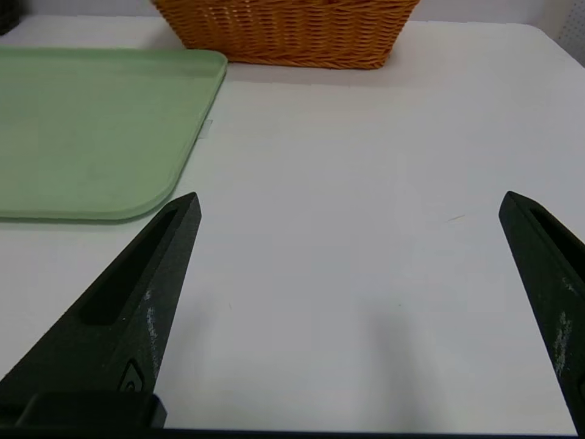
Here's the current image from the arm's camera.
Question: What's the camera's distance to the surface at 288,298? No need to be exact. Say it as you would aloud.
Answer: Eight inches.

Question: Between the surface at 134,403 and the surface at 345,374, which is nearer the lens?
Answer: The surface at 134,403.

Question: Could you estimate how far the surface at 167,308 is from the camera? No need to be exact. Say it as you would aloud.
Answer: Four inches.

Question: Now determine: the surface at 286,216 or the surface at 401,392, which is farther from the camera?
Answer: The surface at 286,216.

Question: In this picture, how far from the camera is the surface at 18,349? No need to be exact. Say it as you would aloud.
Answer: Eight inches.

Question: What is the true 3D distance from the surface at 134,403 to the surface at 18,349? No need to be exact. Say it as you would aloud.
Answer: Seven inches.

